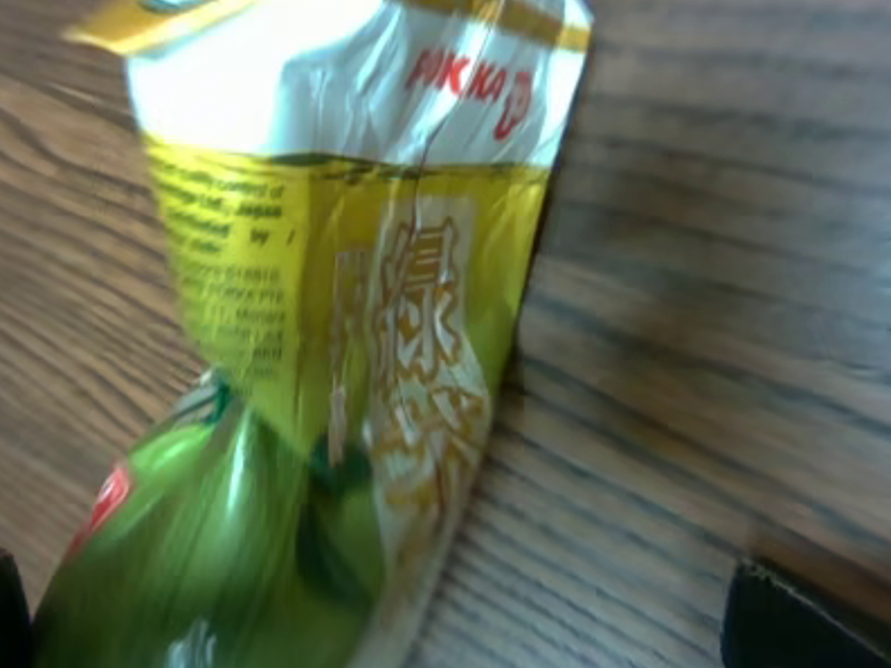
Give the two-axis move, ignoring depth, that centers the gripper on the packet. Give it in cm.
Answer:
left by 0.2; up by 6.6
